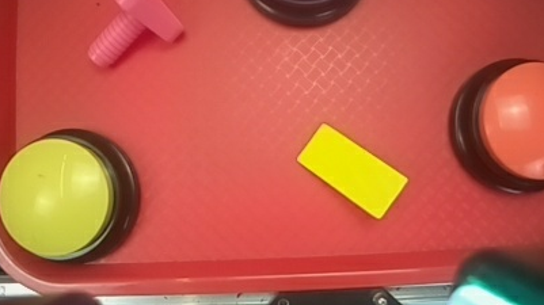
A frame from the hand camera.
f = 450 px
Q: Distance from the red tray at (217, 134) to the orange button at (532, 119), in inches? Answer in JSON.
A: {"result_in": 7.5}
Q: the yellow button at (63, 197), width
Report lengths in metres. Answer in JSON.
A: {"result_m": 0.069}
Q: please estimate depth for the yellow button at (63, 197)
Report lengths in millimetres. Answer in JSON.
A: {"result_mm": 254}
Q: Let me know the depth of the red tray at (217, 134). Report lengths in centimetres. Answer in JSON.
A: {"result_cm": 29.1}
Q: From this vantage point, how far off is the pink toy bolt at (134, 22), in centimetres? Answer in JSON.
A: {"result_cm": 27.3}
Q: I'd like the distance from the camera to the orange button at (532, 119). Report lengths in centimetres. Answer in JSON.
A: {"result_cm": 25.4}
